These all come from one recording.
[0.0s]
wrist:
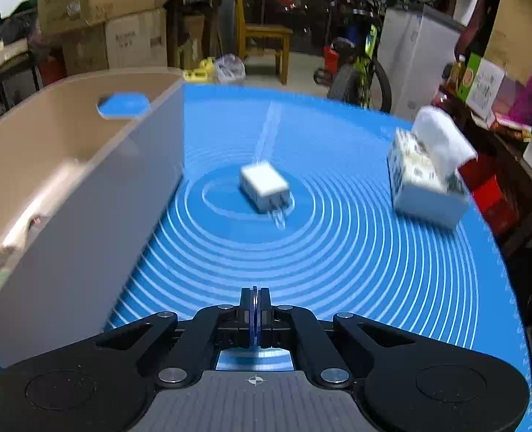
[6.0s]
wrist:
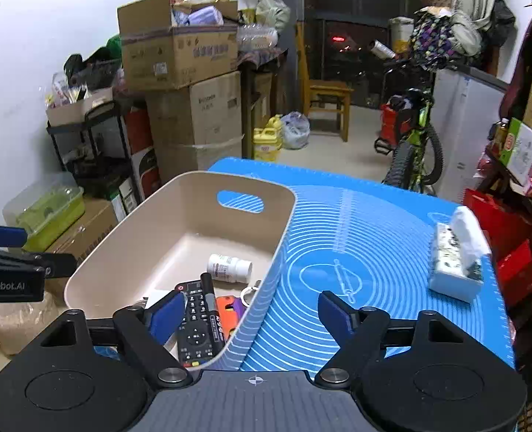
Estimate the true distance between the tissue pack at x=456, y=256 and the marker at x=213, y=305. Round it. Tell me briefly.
Estimated: 39cm.
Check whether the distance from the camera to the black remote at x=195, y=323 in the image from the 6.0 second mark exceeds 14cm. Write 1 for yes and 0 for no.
1
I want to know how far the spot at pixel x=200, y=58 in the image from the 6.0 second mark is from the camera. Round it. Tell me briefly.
About 91cm from the camera.
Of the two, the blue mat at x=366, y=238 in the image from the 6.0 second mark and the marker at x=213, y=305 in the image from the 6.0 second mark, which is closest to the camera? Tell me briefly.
The marker.
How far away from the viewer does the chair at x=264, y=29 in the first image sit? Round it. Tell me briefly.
Maybe 165cm.
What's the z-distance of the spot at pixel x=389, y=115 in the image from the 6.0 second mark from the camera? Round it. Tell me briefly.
Roughly 197cm from the viewpoint.
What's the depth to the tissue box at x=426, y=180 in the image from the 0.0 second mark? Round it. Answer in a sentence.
I'd estimate 27cm.
